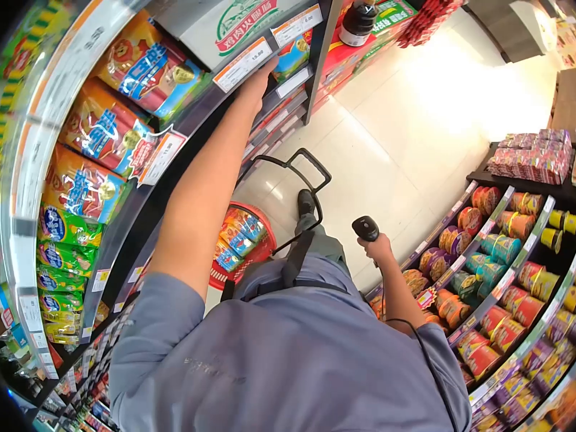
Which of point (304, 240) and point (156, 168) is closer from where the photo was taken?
point (156, 168)

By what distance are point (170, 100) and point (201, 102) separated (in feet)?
0.17

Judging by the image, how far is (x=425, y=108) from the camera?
127.6cm

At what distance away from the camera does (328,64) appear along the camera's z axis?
2.042ft

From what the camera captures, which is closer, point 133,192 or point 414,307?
point 133,192

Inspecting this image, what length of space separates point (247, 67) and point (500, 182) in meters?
1.58

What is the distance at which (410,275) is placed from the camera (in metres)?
1.15

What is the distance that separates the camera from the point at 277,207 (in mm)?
1281

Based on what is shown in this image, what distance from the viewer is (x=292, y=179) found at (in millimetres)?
1227

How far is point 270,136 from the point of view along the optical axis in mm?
866

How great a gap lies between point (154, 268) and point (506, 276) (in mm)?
1141

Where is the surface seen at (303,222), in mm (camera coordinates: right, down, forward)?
(83, 38, 1213)

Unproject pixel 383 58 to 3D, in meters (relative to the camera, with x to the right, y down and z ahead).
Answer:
(0.656, -1.122, 1.159)

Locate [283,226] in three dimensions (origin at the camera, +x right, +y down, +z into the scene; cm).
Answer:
(-2.8, 6.3, 127.2)

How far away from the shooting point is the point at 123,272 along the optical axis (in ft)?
1.45

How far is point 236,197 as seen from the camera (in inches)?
48.35

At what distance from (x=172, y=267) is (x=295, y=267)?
0.24m

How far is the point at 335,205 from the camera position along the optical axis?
1351 millimetres

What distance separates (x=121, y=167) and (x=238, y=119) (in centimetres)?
19.9

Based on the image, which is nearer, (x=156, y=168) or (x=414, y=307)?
(x=156, y=168)

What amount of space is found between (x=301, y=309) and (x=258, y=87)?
376mm
